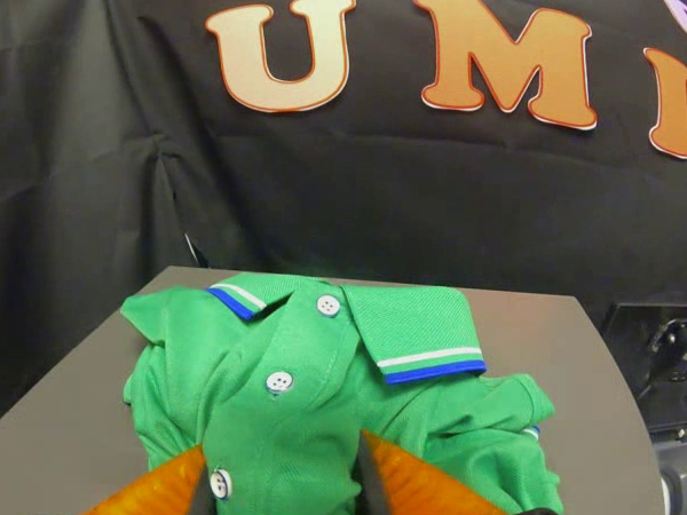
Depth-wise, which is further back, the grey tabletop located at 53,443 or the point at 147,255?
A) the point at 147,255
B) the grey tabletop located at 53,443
A)

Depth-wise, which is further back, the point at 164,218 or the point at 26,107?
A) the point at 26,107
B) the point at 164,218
B)

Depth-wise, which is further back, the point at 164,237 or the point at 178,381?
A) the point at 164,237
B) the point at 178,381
A)

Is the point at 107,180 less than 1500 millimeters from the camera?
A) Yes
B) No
A)

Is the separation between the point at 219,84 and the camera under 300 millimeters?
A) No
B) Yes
A)

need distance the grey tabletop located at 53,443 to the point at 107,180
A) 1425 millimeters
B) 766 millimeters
B)

